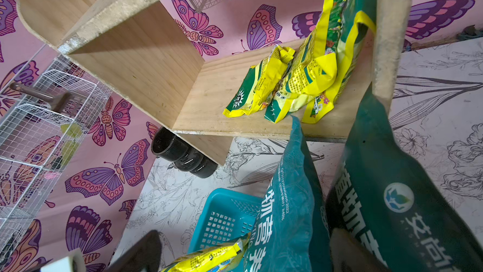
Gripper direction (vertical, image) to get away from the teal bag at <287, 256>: up.
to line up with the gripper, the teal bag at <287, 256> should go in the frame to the left.
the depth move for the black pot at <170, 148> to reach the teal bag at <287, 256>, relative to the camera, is closer
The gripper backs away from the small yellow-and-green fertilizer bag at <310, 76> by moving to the left.
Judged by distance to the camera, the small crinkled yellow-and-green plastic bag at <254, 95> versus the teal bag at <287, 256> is farther.
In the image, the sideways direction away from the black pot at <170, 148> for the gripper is right.
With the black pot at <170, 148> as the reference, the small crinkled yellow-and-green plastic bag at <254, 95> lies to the right in the picture.
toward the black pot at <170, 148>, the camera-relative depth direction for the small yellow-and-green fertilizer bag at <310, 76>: farther
